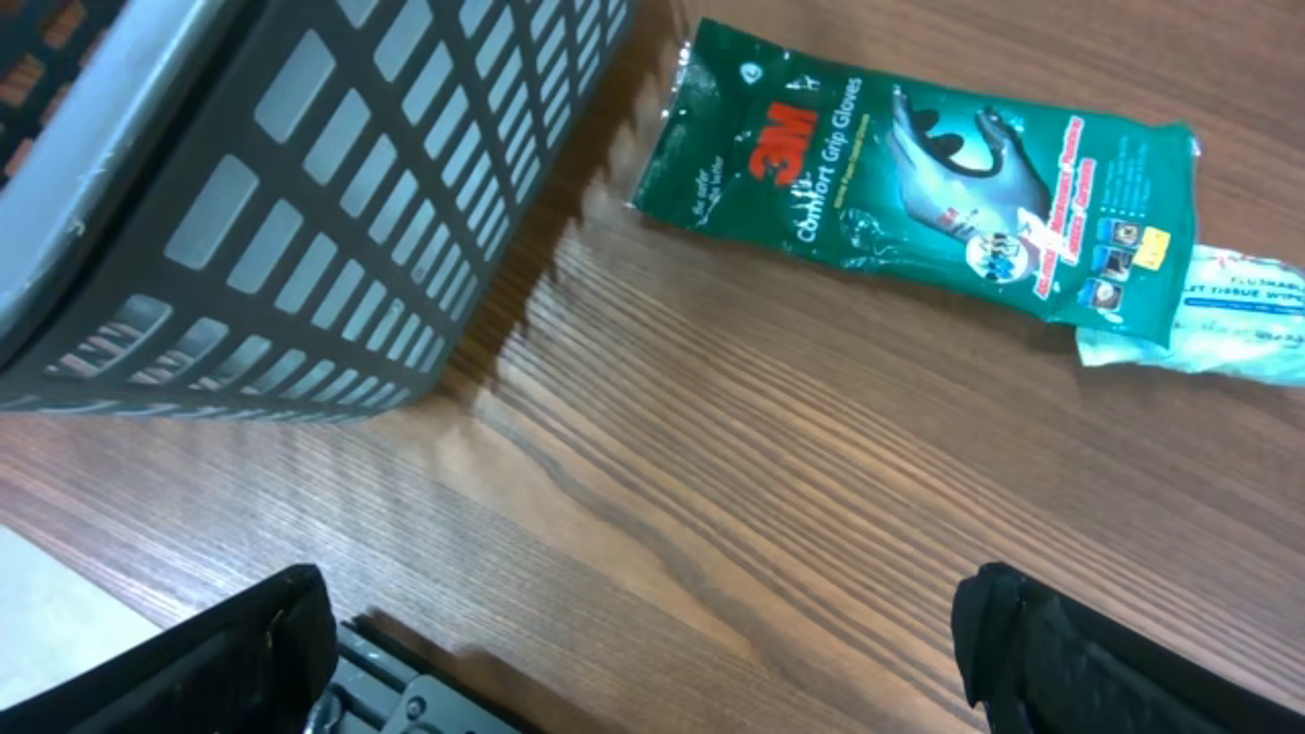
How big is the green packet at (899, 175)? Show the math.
Physical span ≈ 29.5 cm
Edges: (665, 123), (1193, 240)
Span in pixels = √((1193 − 665)² + (240 − 123)²) = 541 px
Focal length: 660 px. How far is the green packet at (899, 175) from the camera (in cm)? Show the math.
Distance from the camera = focal length × physical span ÷ span in pixels = 660 × 29.5 ÷ 541 = 36.0 cm
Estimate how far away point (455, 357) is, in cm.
38.9
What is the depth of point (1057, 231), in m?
0.354
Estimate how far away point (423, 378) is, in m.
0.336
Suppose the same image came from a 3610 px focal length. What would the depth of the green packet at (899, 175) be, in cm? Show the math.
Distance from the camera = focal length × physical span ÷ span in pixels = 3610 × 29.5 ÷ 541 = 196.8 cm
